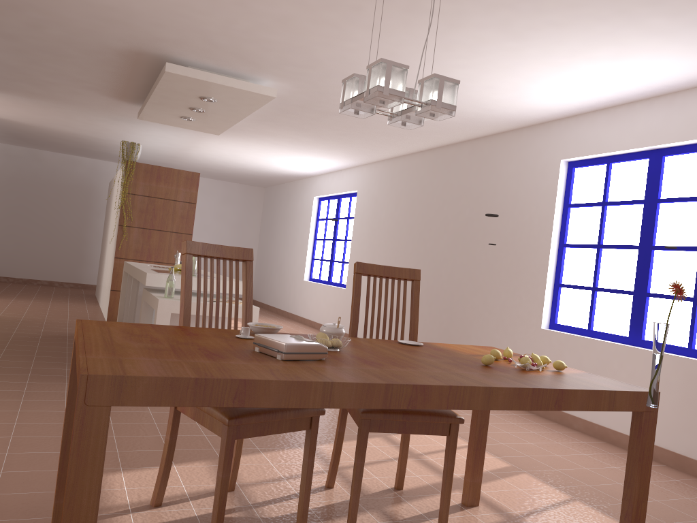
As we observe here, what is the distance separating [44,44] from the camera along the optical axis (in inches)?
189

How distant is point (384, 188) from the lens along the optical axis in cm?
797

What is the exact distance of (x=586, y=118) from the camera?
489 centimetres

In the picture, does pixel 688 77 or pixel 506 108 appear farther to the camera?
pixel 506 108

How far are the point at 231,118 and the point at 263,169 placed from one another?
166 inches

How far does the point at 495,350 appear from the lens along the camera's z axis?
7.73ft

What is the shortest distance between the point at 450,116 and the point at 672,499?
2544 mm

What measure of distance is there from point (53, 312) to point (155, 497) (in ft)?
20.3

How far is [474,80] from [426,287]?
285 centimetres

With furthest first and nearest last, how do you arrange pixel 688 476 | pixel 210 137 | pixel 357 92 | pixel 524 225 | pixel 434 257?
1. pixel 210 137
2. pixel 434 257
3. pixel 524 225
4. pixel 688 476
5. pixel 357 92

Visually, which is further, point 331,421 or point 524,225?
point 524,225

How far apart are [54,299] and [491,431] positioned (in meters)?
7.45

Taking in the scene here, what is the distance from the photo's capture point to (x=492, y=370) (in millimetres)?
2058

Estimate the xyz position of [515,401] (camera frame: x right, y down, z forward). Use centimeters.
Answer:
(49, 41, 178)

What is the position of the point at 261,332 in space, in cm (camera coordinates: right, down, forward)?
(-33, 26, 225)

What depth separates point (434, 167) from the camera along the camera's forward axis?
6894mm

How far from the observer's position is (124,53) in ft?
15.7

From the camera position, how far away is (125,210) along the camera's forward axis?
24.3 feet

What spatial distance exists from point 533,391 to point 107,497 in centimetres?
173

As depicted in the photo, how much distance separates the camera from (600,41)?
11.5 feet

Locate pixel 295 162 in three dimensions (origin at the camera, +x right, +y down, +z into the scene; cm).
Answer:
(-80, -149, 910)

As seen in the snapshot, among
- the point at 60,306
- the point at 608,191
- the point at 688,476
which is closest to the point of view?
the point at 688,476

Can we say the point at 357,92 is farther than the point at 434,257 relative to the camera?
No
